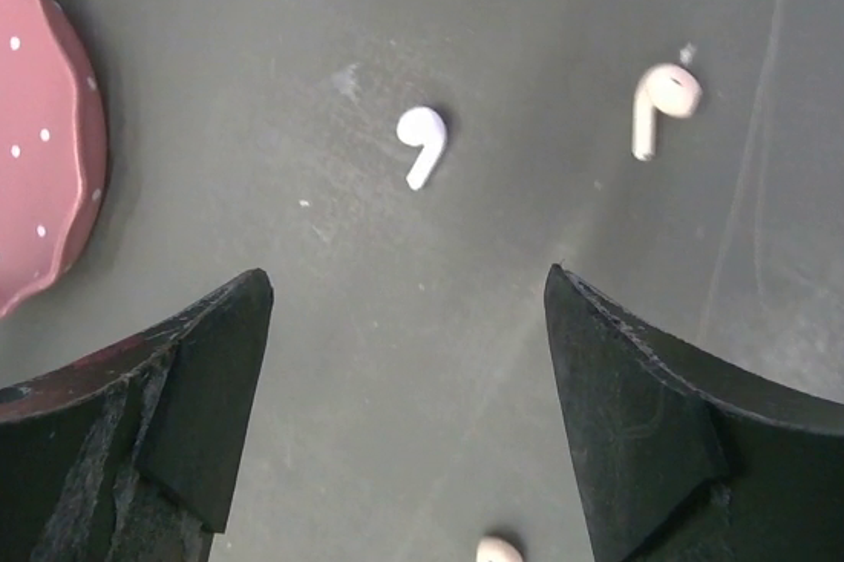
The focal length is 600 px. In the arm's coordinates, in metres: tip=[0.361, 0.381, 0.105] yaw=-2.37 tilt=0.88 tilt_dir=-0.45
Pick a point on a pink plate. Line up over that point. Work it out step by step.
Pink plate: pixel (19, 124)
Spot straight below the gripper: (498, 243)
Error right in the picture ~ -0.257 m
Error up in the picture ~ 0.050 m
Picture right, in the arm's axes = (cos(yaw), sin(yaw)) = (cos(-2.37), sin(-2.37)) = (-0.717, -0.697)
Picture up, in the arm's axes = (-sin(yaw), cos(yaw)) = (0.697, -0.717)
Move = error right * picture right + error up * picture up = -0.257 * (-0.717, -0.697) + 0.050 * (0.697, -0.717) = (0.219, 0.143) m
Target = tip + move = (0.361, 0.381) + (0.219, 0.143) = (0.580, 0.524) m
Length of the move = sqrt(0.219**2 + 0.143**2) = 0.262 m
Lined up already (within 0.02 m)? 0.262 >= 0.02, so no
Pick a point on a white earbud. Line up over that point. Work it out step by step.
White earbud: pixel (670, 91)
Spot straight below the gripper: (498, 243)
Error right in the picture ~ 0.060 m
Error up in the picture ~ 0.053 m
Picture right, in the arm's axes = (cos(yaw), sin(yaw)) = (cos(-2.37), sin(-2.37)) = (-0.717, -0.697)
Picture up, in the arm's axes = (-sin(yaw), cos(yaw)) = (0.697, -0.717)
Move = error right * picture right + error up * picture up = 0.060 * (-0.717, -0.697) + 0.053 * (0.697, -0.717) = (-0.006, -0.080) m
Target = tip + move = (0.361, 0.381) + (-0.006, -0.080) = (0.355, 0.301) m
Length of the move = sqrt((-0.006)**2 + (-0.080)**2) = 0.080 m
Lined up already (within 0.02 m)? 0.080 >= 0.02, so no
